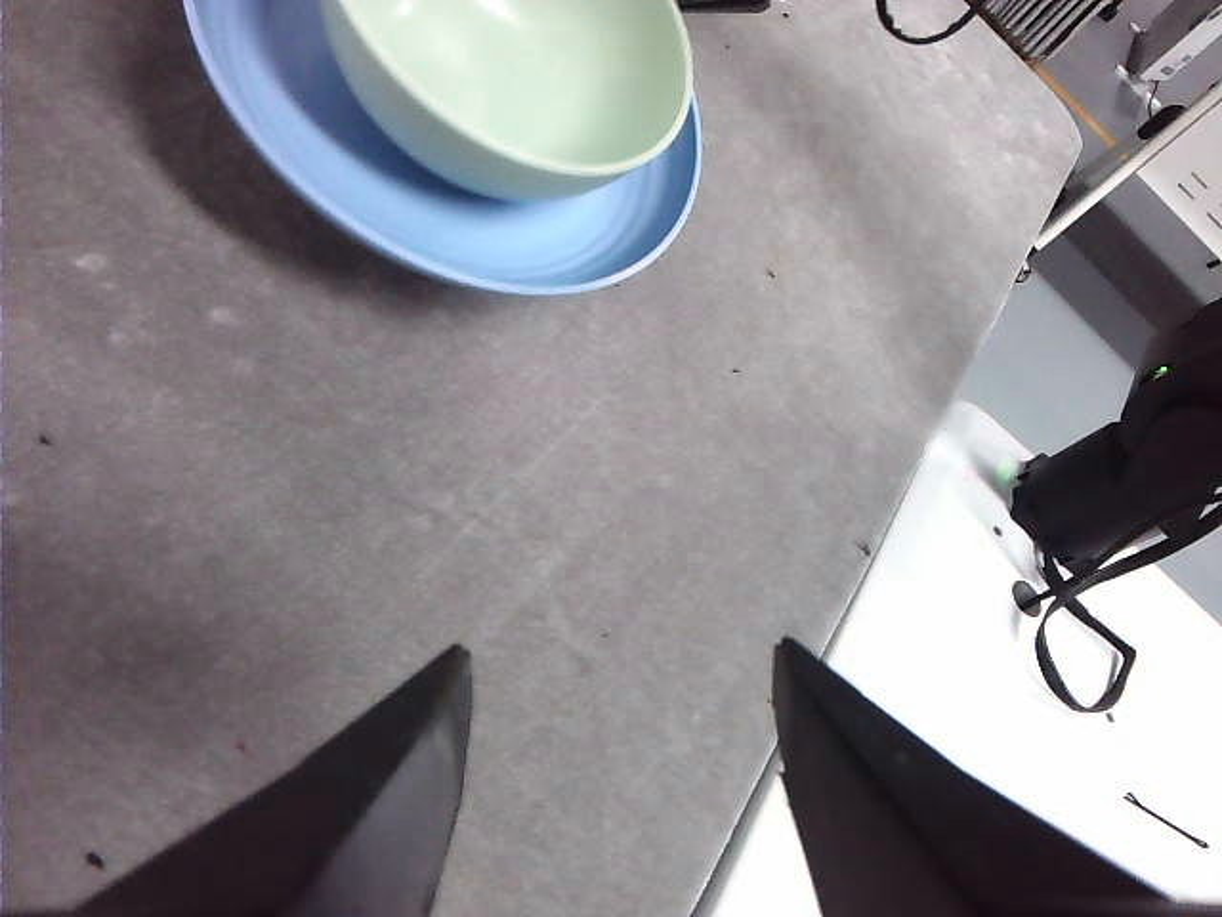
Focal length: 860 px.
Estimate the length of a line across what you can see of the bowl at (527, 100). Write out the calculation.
Real size ~ 13.2 cm
Edge pixels: (359, 100), (690, 100)
Size in pixels = 690 - 359 = 331 px
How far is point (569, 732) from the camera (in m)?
0.302
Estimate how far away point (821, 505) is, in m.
0.414
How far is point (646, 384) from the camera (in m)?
0.393
